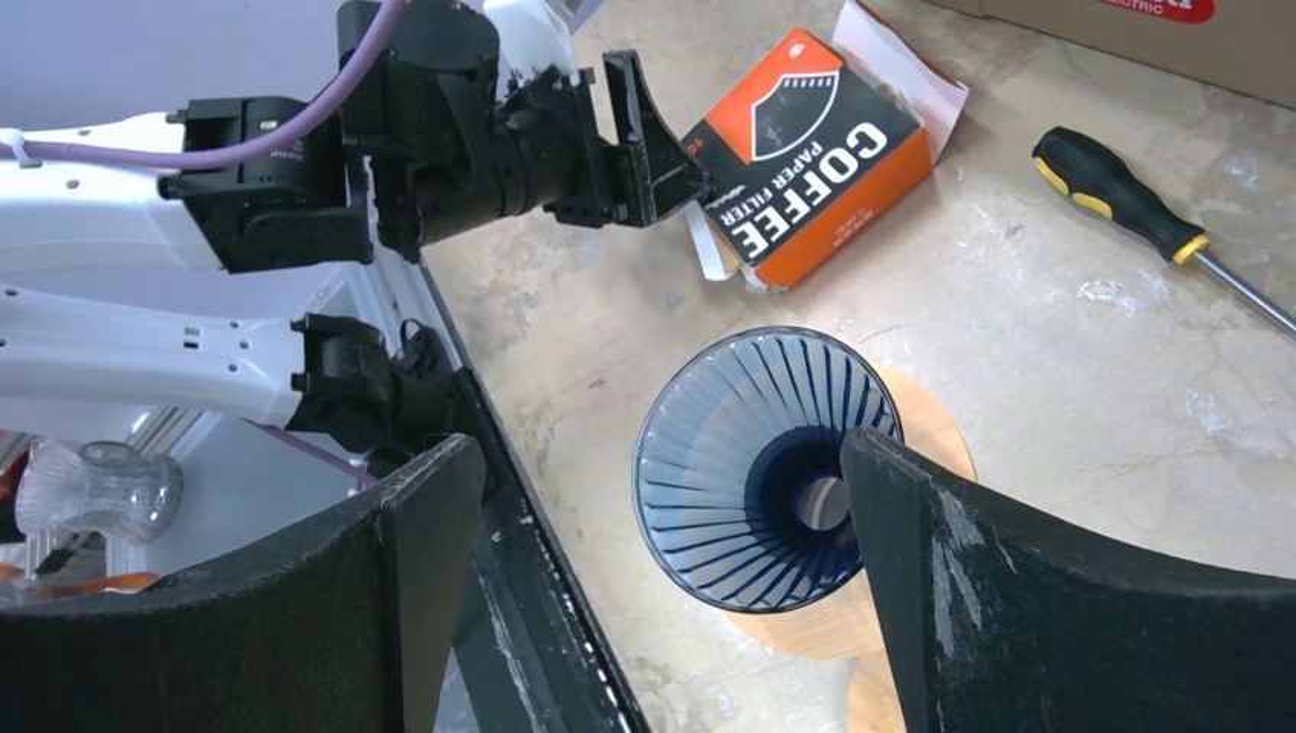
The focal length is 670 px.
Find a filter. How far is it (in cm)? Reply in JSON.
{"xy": [740, 492], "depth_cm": 27.3}
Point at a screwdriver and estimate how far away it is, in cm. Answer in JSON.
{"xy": [1087, 171], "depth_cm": 35.8}
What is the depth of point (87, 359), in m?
0.384
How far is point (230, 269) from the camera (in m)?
0.329
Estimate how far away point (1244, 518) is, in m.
0.305
